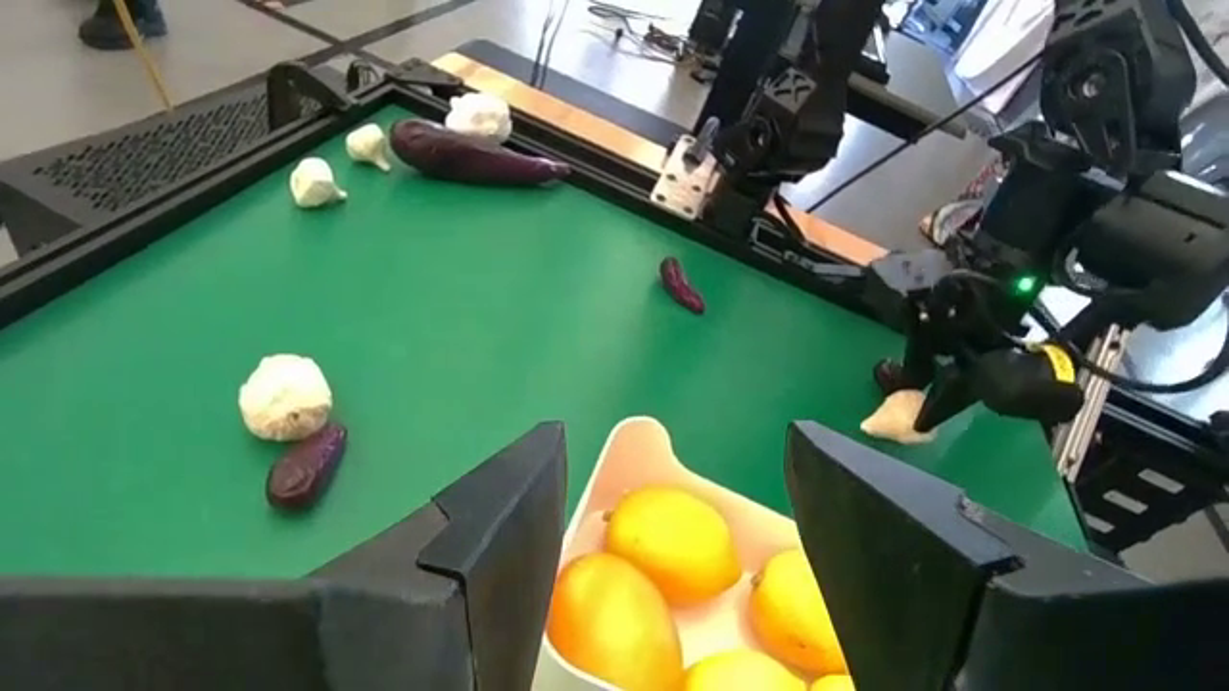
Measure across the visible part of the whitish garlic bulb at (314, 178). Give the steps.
Real size ≈ 3.5 cm
Edge pixels: (309, 158), (321, 204)
Apparent size = sqrt((321 - 309)^2 + (204 - 158)^2) = 48 px
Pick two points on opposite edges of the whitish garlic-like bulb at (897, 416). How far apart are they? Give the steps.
Real size ≈ 3.9 cm
Edge pixels: (897, 392), (897, 442)
Apparent size = 442 - 392 = 50 px
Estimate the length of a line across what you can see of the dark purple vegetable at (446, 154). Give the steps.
Real size ≈ 13.9 cm
Edge pixels: (390, 137), (540, 183)
Apparent size = sqrt((540 - 390)^2 + (183 - 137)^2) = 157 px
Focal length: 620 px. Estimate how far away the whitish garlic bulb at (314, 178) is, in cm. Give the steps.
Depth = focal length * real size / apparent size = 620 * 3.5 / 48 = 45.2 cm
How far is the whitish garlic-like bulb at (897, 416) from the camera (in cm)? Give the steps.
Depth = focal length * real size / apparent size = 620 * 3.9 / 50 = 48.4 cm
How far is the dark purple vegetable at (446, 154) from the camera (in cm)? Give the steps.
Depth = focal length * real size / apparent size = 620 * 13.9 / 157 = 54.9 cm
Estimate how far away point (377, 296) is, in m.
0.440
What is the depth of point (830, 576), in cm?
9.0
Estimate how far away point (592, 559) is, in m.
0.297
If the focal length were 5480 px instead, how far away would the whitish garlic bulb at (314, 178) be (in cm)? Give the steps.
Depth = focal length * real size / apparent size = 5480 * 3.5 / 48 = 399.6 cm
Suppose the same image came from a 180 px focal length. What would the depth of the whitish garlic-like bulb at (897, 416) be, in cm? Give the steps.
Depth = focal length * real size / apparent size = 180 * 3.9 / 50 = 14.0 cm
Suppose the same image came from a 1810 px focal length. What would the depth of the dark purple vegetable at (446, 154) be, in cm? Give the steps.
Depth = focal length * real size / apparent size = 1810 * 13.9 / 157 = 160.2 cm
